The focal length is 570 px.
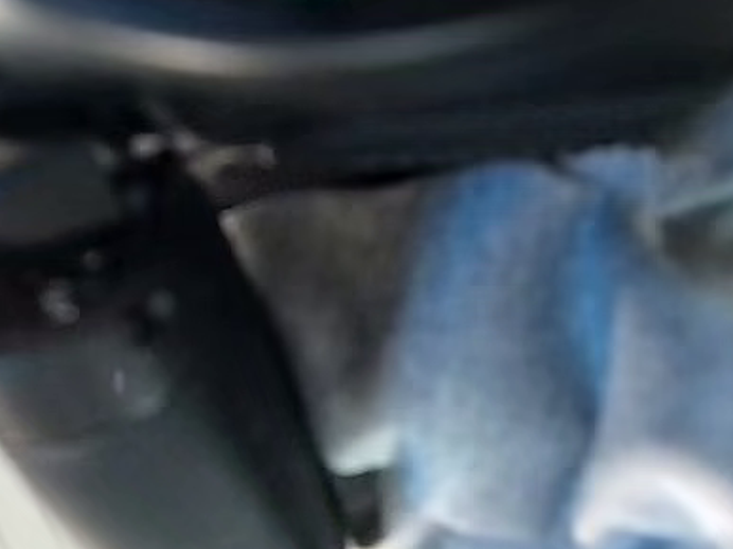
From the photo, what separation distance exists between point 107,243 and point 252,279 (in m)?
0.020

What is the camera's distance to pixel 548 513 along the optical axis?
7.1 centimetres

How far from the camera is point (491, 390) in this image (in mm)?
70

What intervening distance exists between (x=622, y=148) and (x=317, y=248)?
3.9 centimetres

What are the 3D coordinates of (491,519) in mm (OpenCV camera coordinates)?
(16, 32, 71)

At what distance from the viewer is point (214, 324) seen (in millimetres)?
62

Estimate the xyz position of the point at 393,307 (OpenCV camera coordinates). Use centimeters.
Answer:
(0.3, 0.4, 7.3)

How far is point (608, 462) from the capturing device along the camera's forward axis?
0.224 feet

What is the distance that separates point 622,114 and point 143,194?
5.1 cm

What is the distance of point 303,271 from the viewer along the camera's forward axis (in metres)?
0.077

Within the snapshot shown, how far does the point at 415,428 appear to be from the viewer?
7.2cm

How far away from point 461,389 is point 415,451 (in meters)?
0.011

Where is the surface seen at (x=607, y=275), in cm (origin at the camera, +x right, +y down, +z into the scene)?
(3.0, 0.0, 7.2)

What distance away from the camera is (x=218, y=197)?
0.075m

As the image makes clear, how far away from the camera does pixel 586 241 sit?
0.072 meters

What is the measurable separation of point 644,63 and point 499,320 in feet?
0.100

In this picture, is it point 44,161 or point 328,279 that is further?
point 328,279

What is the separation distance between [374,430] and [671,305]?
1.59 inches

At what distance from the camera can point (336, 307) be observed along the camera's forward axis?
76mm
